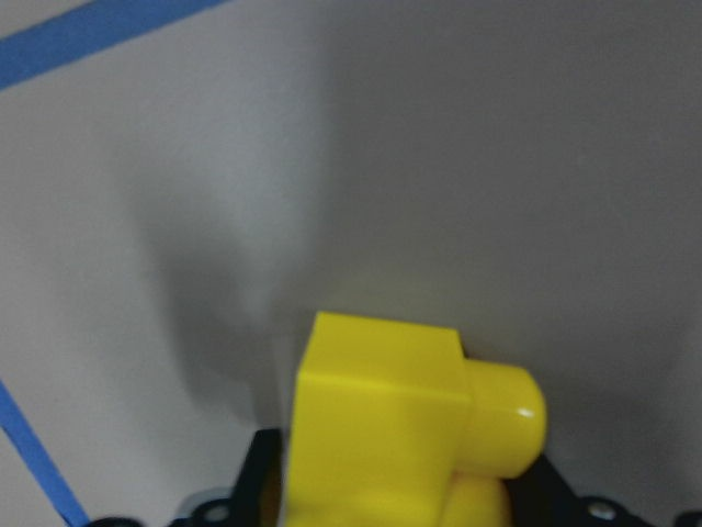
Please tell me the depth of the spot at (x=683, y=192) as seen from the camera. 12.1 cm.
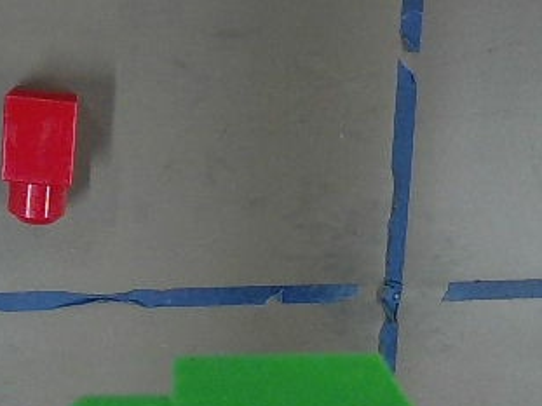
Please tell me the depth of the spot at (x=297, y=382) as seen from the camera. 13.6 cm.
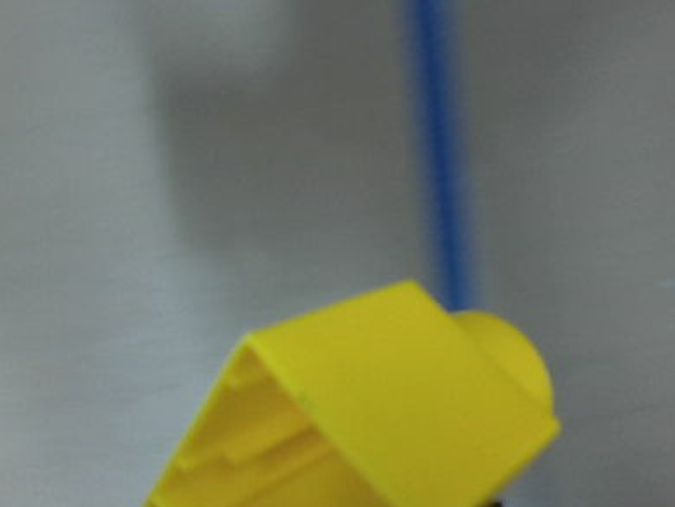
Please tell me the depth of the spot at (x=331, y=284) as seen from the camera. 24.9 cm.
